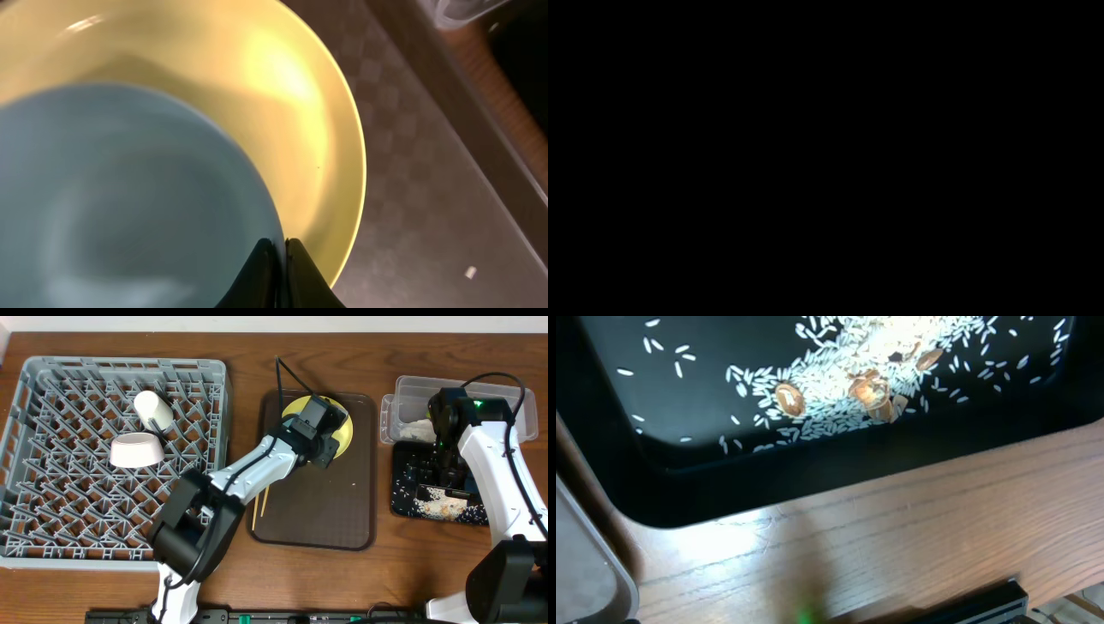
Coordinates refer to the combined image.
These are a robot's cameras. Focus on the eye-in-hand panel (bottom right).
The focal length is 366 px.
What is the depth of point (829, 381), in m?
0.189
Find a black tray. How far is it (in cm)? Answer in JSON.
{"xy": [688, 484], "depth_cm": 19.8}
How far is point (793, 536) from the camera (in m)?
0.251
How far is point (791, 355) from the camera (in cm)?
18.1
